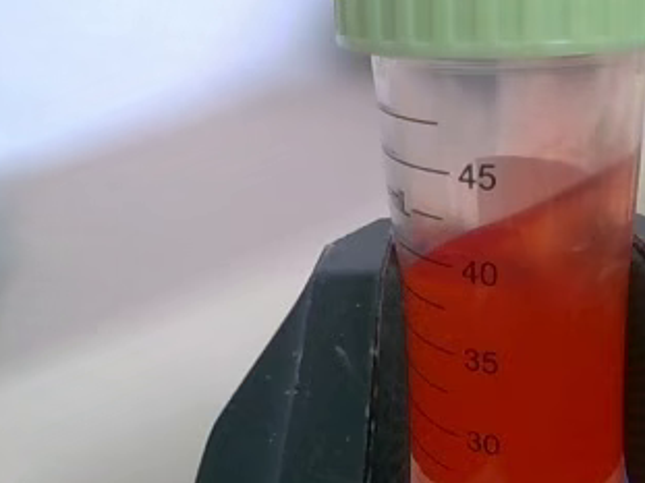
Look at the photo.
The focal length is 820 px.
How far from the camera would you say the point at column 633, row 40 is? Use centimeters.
~6.4cm
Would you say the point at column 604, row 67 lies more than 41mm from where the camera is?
Yes
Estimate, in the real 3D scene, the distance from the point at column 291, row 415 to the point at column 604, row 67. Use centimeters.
~3.8cm
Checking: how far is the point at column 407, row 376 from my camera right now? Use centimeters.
~8.6cm
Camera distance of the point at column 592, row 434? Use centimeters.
~8.3cm
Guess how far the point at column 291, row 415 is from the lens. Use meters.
~0.066m
